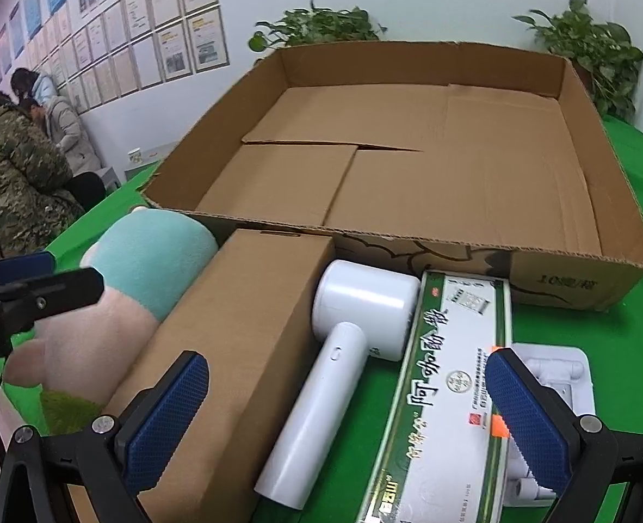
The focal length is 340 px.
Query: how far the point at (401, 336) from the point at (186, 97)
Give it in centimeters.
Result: About 185.4 centimeters.
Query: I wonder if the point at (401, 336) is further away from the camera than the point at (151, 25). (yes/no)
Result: No.
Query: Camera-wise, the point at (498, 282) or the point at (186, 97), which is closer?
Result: The point at (498, 282).
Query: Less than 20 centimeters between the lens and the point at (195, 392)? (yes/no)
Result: Yes.
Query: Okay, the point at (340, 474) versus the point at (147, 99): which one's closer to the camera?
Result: The point at (340, 474).
